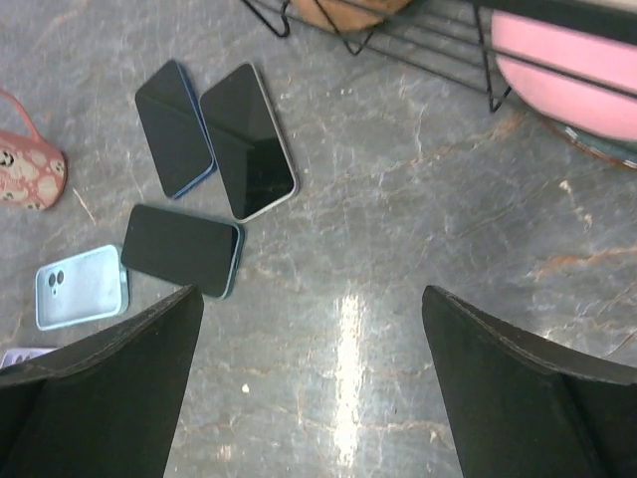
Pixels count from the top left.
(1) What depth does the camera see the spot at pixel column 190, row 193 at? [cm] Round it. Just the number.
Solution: 39
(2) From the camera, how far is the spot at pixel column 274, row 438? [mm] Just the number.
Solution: 316
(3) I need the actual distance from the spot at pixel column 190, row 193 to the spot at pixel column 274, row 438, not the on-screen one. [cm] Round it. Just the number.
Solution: 24
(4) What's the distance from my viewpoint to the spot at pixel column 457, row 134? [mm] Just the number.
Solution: 284
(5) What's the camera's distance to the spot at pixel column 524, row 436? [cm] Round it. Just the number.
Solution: 8
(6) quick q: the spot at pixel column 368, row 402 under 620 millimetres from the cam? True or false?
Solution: true
